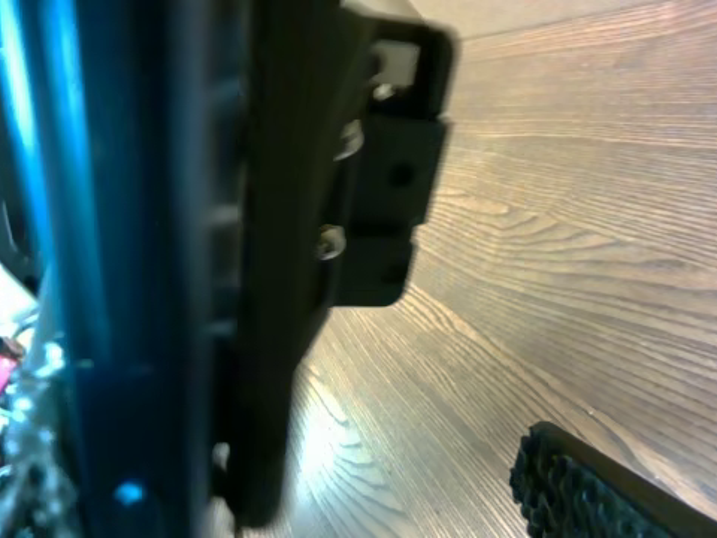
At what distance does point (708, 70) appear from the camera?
418 mm

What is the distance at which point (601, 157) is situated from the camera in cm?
45.6

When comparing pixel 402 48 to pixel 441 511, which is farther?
pixel 441 511

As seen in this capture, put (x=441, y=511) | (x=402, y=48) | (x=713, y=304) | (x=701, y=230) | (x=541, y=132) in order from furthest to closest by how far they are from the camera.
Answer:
(x=541, y=132) → (x=441, y=511) → (x=701, y=230) → (x=713, y=304) → (x=402, y=48)

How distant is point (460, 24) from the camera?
854 millimetres

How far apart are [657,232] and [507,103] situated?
0.30 m

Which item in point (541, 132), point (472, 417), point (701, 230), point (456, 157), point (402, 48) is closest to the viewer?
point (402, 48)

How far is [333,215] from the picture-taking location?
0.11m

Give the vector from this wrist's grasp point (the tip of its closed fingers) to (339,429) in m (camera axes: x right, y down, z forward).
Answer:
(-0.015, 0.141, 0.435)

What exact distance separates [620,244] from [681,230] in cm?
4.2

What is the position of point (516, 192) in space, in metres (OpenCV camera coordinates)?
(0.164, -0.081, 0.517)

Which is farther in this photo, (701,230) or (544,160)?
(544,160)

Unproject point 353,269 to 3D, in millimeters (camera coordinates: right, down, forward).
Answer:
(-2, 0, 121)

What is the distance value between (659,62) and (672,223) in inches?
7.47

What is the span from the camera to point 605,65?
517 mm

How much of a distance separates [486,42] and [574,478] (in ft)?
2.57

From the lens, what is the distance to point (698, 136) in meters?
0.39

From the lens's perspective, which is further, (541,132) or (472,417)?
(541,132)

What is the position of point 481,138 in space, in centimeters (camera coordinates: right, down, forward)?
(15.4, -16.4, 61.8)

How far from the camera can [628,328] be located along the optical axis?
0.36 meters

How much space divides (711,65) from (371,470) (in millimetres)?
462

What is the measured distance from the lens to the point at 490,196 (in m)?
0.55

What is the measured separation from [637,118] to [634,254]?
14.7 centimetres

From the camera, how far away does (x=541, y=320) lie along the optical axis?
0.41m

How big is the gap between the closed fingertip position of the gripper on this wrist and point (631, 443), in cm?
29.4

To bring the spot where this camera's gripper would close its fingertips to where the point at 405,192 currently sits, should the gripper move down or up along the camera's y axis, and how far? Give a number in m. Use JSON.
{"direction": "up", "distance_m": 0.053}
